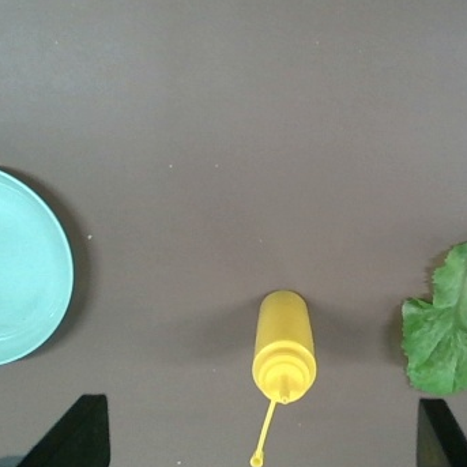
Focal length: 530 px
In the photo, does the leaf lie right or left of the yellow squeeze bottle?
Right.
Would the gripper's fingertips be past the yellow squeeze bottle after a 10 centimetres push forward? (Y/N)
N.
